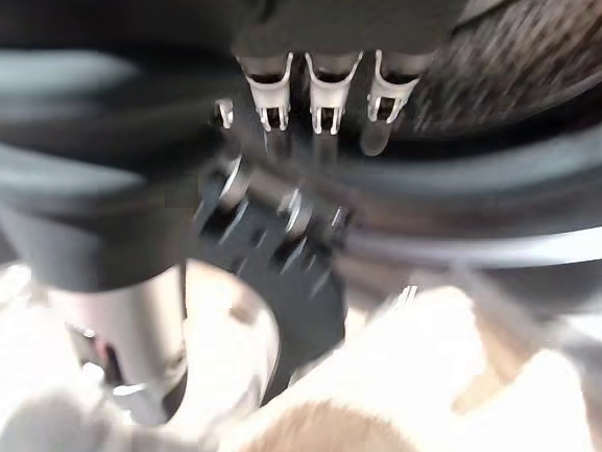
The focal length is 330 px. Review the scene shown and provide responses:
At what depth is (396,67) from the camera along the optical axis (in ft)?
0.362

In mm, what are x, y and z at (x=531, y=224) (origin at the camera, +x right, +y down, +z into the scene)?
(189, 0, 283)

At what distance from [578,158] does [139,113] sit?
1.007 feet

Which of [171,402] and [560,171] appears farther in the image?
[560,171]

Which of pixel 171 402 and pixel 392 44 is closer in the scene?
pixel 392 44

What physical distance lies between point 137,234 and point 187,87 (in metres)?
0.028

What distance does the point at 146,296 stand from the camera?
0.070 meters

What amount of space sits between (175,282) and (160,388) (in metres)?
0.034

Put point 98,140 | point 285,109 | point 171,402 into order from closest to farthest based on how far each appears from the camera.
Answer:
point 98,140
point 171,402
point 285,109

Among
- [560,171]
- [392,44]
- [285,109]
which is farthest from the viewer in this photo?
[560,171]

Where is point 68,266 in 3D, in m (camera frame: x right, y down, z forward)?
(-0.044, 0.008, 0.060)

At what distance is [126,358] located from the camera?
0.076 m

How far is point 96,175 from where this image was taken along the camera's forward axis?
0.170 feet

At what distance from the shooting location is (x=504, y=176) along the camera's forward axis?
285mm

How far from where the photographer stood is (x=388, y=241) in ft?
1.098

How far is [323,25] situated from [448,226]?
0.285 metres

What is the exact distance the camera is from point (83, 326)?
0.226 ft

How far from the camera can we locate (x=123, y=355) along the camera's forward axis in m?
0.075

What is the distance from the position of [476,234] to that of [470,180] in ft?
0.162

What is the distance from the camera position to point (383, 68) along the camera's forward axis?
11.7 centimetres

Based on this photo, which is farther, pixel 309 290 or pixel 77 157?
pixel 309 290

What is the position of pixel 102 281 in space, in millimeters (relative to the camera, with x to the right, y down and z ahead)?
(-40, 11, 64)
